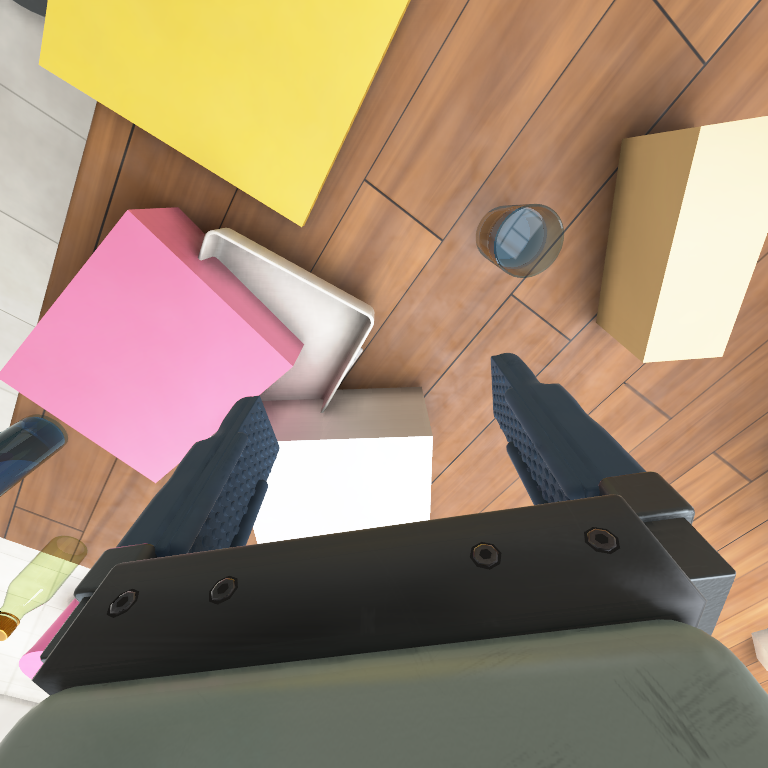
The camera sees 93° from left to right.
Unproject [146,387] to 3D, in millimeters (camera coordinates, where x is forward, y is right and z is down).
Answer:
(441, -290, 4)

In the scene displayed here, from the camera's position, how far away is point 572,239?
46.3 cm

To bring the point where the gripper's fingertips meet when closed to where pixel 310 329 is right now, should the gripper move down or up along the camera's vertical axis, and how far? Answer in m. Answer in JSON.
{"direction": "up", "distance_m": 0.082}

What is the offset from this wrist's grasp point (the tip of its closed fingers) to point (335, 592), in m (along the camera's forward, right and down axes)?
(-0.097, -0.005, 0.024)

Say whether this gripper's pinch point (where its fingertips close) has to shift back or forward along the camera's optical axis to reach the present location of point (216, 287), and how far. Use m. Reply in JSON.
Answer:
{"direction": "forward", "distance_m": 0.245}

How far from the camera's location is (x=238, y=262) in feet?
1.461

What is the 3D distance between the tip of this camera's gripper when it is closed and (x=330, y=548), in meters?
0.093

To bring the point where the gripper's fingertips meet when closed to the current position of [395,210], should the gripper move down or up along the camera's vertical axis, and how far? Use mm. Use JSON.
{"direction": "up", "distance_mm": 223}

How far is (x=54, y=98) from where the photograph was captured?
102.5 centimetres

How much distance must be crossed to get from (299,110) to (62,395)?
0.435m

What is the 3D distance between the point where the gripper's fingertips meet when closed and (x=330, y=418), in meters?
0.342

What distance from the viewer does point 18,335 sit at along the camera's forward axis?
1.343 meters

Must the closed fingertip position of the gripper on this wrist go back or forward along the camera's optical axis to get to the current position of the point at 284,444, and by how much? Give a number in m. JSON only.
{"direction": "forward", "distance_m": 0.292}

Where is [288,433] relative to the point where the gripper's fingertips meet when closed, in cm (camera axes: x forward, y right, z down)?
(30.4, -11.9, 5.4)

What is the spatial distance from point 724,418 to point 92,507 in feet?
3.643

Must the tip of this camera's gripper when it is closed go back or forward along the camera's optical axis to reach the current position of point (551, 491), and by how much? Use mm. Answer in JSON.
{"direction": "back", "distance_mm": 56}

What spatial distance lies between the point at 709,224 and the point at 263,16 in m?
0.462

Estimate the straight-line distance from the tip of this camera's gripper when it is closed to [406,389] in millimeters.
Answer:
400

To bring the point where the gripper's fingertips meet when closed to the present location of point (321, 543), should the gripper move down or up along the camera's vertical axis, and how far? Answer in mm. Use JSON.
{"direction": "down", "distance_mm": 20}

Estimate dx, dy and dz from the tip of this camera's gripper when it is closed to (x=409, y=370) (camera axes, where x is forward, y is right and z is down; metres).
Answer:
(0.392, 0.041, -0.029)
